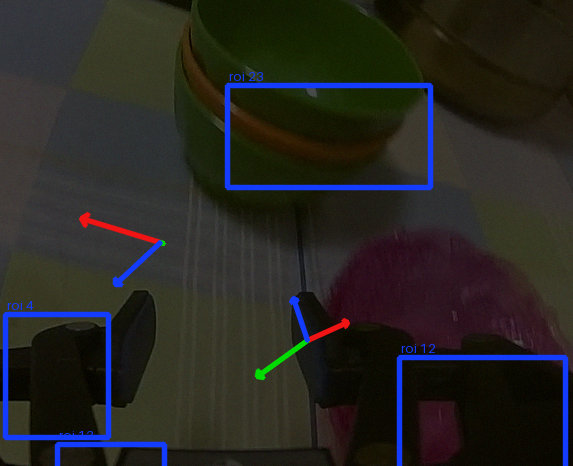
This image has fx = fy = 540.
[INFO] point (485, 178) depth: 19.3 in
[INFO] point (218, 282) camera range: 12.6 in
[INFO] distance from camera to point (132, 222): 12.6 in
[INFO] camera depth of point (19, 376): 3.5 in
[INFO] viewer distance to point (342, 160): 11.9 in
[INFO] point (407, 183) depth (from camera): 17.4 in
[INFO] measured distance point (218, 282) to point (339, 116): 4.8 in
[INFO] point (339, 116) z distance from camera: 11.0 in
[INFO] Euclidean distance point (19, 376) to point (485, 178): 18.6 in
